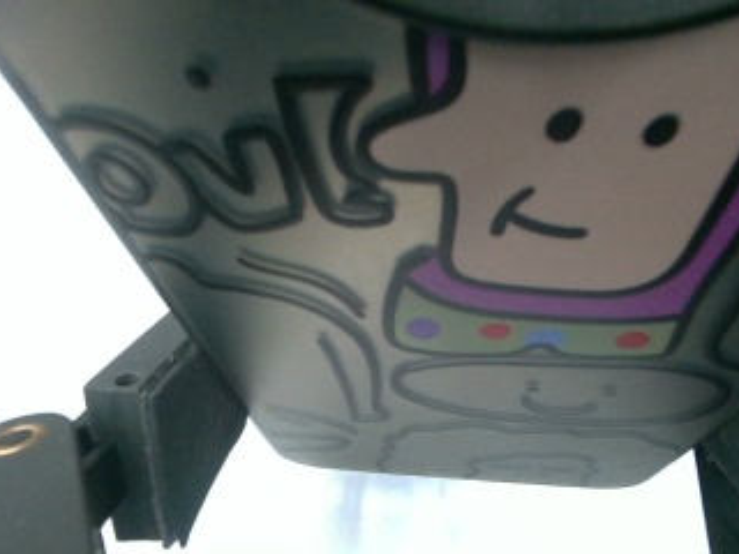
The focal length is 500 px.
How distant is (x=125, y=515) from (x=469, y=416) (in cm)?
5.2

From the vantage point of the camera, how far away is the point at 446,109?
0.04 metres

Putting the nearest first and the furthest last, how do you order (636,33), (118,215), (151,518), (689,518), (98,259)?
1. (636,33)
2. (118,215)
3. (151,518)
4. (689,518)
5. (98,259)

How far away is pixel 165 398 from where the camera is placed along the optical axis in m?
0.07

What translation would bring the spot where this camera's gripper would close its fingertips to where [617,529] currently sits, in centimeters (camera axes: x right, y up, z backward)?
(4.7, -5.9, -1.3)

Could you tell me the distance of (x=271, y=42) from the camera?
0.112 ft

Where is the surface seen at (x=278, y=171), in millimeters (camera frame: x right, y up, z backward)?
(-8, 9, -44)

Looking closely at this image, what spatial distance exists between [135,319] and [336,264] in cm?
12.9

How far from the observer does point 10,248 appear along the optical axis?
0.17 metres

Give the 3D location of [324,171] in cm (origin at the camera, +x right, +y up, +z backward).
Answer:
(-0.4, 0.9, -4.3)

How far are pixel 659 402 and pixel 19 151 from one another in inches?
8.69

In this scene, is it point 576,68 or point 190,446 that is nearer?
point 576,68

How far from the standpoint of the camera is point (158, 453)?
0.07 meters

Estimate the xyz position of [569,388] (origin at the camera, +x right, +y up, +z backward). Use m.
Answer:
(0.028, -0.016, -0.068)

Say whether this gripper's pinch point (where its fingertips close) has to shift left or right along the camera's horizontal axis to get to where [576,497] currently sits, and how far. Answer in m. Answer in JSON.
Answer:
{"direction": "right", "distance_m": 0.038}

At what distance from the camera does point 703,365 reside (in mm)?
59

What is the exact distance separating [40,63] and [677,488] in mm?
158

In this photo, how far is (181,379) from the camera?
72 mm

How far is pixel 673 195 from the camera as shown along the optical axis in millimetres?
39

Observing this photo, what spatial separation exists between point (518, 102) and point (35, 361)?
0.553 ft

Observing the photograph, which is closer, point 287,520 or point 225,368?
point 225,368

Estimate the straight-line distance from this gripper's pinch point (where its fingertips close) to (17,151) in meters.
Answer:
0.18

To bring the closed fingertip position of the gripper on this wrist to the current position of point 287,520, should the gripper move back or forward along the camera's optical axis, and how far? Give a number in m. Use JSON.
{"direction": "forward", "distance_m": 0.021}

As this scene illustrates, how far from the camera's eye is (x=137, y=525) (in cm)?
7.3

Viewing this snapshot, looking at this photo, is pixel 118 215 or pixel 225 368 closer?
pixel 118 215

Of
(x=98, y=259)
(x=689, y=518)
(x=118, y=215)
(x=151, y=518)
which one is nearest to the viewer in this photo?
(x=118, y=215)
